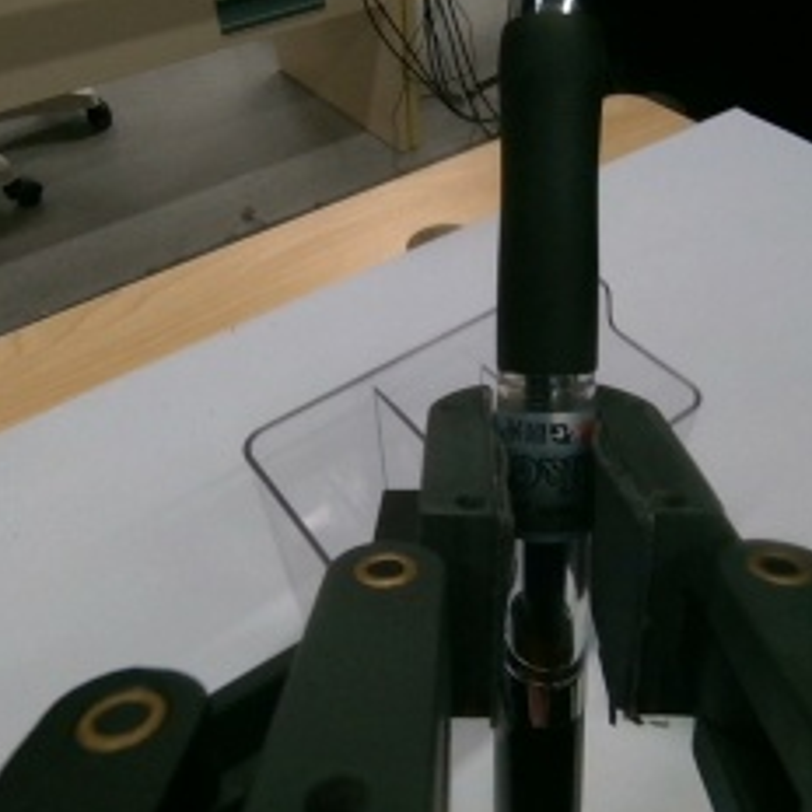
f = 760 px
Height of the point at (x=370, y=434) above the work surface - 0.08 meters
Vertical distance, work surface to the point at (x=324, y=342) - 0.00 meters
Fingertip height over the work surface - 0.17 meters
